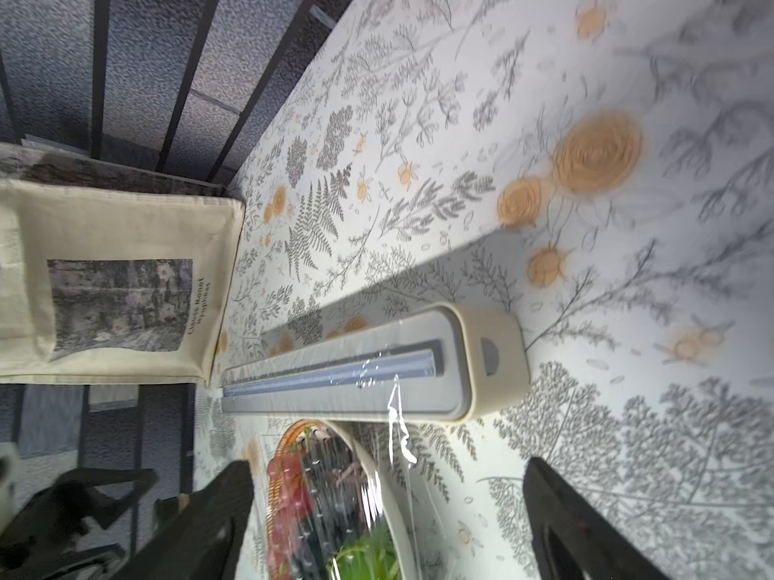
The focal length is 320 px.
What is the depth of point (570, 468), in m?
0.162
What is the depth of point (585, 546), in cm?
6.7
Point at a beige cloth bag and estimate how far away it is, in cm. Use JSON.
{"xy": [111, 291], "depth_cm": 46.6}
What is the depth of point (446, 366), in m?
0.152
